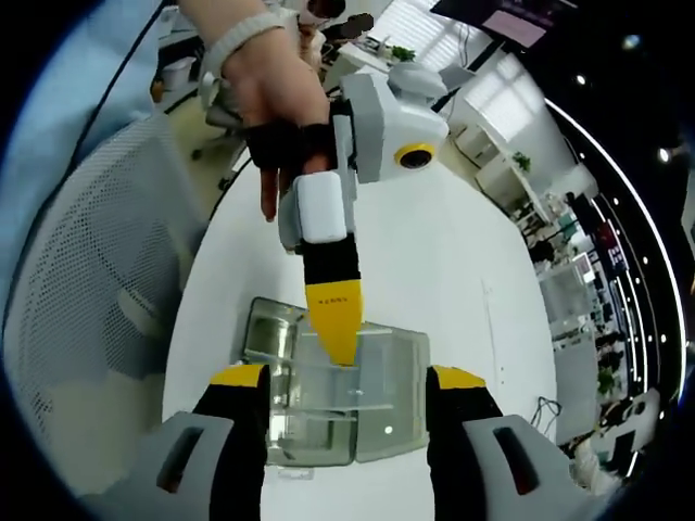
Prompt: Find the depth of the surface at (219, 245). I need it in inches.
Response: 10.2

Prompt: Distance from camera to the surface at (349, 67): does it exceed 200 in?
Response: no

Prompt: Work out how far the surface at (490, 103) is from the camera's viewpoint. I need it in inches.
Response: 124.0

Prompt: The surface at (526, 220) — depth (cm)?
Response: 298.1

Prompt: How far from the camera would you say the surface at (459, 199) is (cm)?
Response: 68.4

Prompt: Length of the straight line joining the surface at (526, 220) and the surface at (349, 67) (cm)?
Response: 352.2

